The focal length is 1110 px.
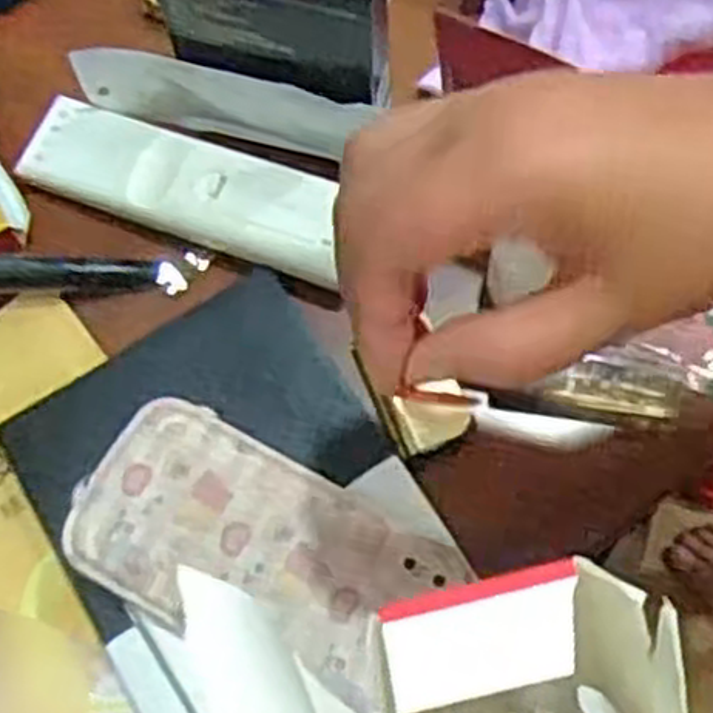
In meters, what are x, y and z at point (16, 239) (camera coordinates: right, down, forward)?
(-0.169, -0.058, 0.554)

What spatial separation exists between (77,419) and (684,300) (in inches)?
12.64

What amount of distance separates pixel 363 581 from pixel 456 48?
217 millimetres

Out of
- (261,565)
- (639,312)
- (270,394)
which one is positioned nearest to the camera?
(639,312)

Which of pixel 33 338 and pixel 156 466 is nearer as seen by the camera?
pixel 156 466

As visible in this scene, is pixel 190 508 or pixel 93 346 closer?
pixel 190 508

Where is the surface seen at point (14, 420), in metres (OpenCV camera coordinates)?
(-0.156, 0.029, 0.516)

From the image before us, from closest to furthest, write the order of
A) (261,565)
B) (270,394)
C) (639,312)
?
1. (639,312)
2. (261,565)
3. (270,394)

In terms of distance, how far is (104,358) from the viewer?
0.53 meters

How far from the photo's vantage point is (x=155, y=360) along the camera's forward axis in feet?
1.73

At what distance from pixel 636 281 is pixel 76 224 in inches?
13.98

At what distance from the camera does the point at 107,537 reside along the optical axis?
0.47 m

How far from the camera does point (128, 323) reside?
1.754 ft

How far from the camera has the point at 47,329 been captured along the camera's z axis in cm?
53.3

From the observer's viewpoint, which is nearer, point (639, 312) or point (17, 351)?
point (639, 312)

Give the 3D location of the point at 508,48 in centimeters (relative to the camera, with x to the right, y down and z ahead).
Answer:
(5.8, -11.8, 41.4)

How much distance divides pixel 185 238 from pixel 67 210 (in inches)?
2.66

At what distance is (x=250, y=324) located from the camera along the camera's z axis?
53.1 centimetres

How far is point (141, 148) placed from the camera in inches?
21.22

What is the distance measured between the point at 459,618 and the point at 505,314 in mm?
87

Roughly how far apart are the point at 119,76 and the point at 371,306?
11.66 inches

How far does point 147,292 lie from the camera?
1.772 ft

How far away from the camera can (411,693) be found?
310mm
